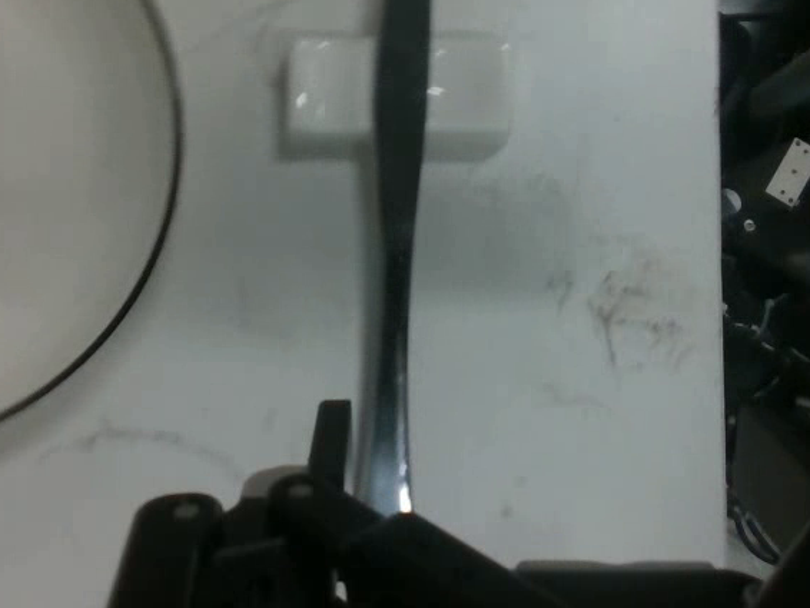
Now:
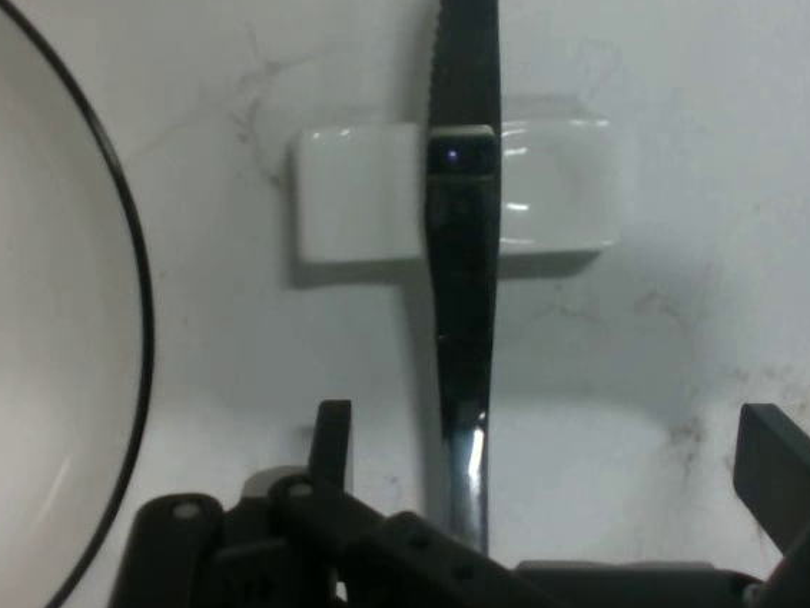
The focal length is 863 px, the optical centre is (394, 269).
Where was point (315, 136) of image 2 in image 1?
[303, 43]
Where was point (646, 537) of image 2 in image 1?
[528, 354]
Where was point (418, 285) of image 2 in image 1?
[372, 161]
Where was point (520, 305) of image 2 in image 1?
[442, 182]
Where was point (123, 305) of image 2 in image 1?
[160, 160]
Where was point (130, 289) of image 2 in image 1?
[166, 149]
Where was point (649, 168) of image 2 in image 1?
[541, 88]
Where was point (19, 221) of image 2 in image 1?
[92, 97]
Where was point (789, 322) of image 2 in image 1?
[639, 204]
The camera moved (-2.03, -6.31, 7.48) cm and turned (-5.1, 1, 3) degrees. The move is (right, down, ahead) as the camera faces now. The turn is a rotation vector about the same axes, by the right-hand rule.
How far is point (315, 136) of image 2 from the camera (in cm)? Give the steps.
Match in image 1: (303, 43)
Lens distortion: small
With the camera's turn undone = (303, 43) rotated by (5.1, -1, -3) degrees = (271, -36)
Parallax in y = -36 − 136 = -172 px
Pixels from centre = -36 − 269 = -305 px
Depth = (focal length × move down − pixels from centre × move ahead) / parallax = (863 × (-6.31) − (-305) × 7.48) / (-172) = (-5445.53 − (-2281.4)) / (-172) = -3164.13 / (-172) = 18.4 cm
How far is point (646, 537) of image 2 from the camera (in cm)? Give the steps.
Match in image 1: (528, 354)
Lens distortion: small
With the camera's turn undone = (528, 354) rotated by (5.1, -1, -3) degrees = (514, 270)
Parallax in y = 270 − 537 = -267 px
Pixels from centre = 270 − 269 = 1 px
Depth = (focal length × move down − pixels from centre × move ahead) / parallax = (863 × (-6.31) − 1 × 7.48) / (-267) = (-5445.53 − 7.48) / (-267) = -5453.01 / (-267) = 20.4 cm
